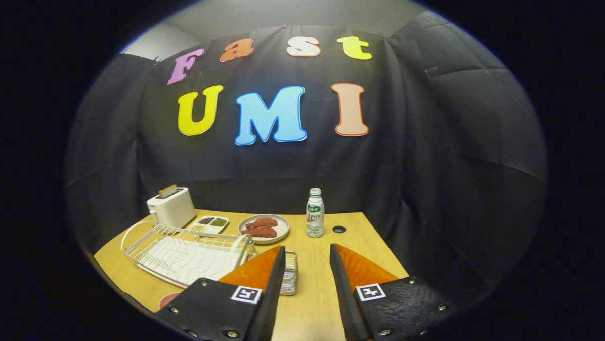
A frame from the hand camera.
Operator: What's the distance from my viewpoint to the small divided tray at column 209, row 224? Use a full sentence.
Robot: The depth at the small divided tray at column 209, row 224 is 59.5 cm.
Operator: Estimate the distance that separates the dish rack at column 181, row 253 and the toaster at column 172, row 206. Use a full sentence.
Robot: Taking depth into account, the dish rack at column 181, row 253 and the toaster at column 172, row 206 are 23.6 cm apart.
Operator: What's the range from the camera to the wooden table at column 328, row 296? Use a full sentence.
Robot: From the lens, the wooden table at column 328, row 296 is about 26.1 cm away.
